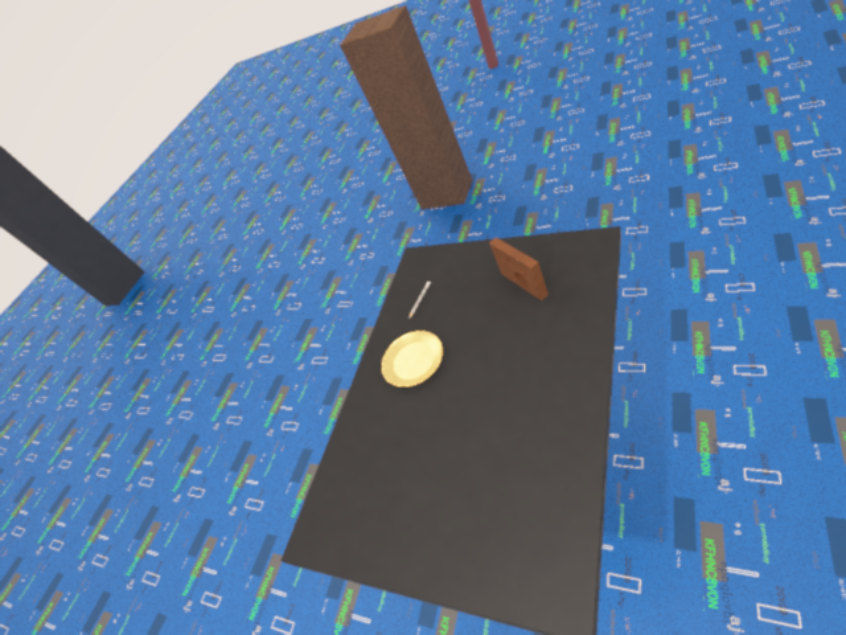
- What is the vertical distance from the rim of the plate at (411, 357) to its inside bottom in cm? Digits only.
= 1.1
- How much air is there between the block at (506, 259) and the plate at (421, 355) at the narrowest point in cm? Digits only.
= 22.2
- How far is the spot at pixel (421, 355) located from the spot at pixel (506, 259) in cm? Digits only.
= 28.7
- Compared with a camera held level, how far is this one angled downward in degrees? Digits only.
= 44
